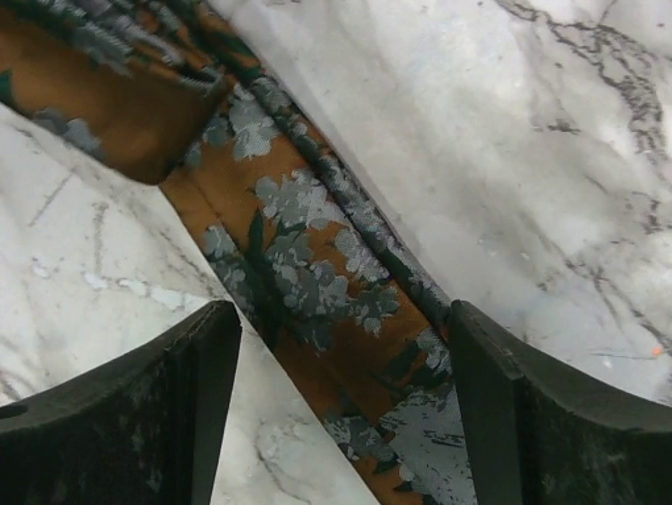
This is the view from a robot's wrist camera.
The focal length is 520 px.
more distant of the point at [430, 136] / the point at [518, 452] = point at [430, 136]
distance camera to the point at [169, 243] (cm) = 17.7
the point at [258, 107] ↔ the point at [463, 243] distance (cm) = 7.0
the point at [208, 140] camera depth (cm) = 15.0
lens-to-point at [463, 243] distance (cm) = 14.8
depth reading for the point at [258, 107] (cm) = 14.8
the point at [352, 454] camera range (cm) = 15.9
